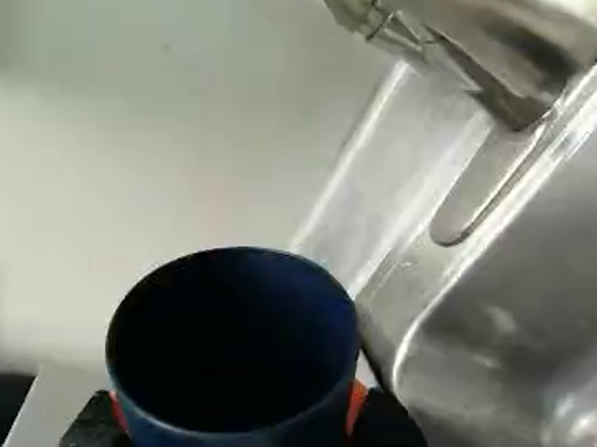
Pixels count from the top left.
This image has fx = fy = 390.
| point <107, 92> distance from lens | 39.6 centimeters |
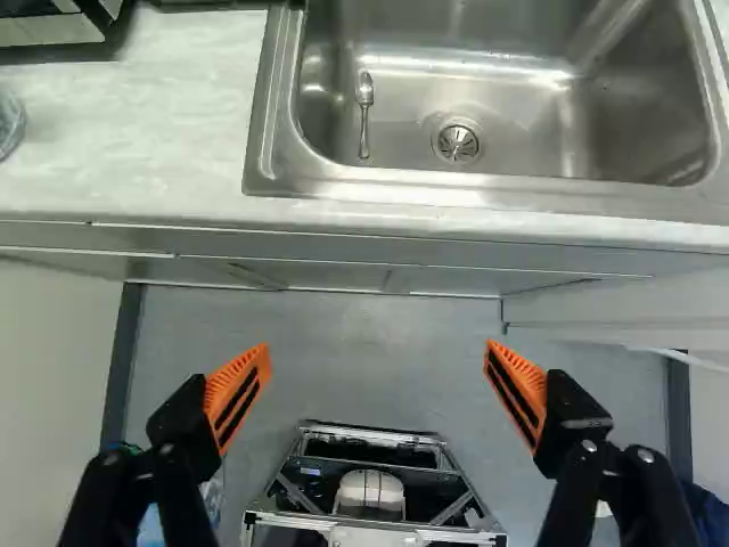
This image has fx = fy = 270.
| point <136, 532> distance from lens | 9.8 centimeters |
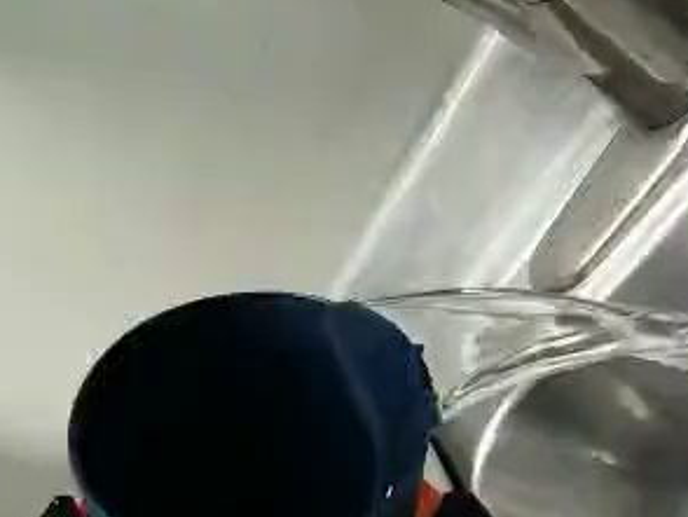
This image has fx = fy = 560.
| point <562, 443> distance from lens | 39.1 centimeters |
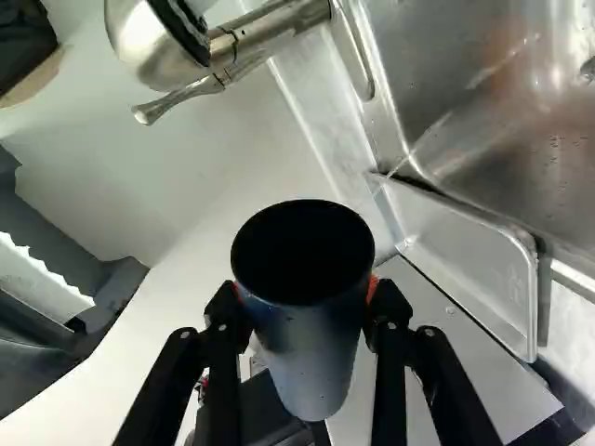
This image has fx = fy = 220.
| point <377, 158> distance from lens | 41.7 centimeters |
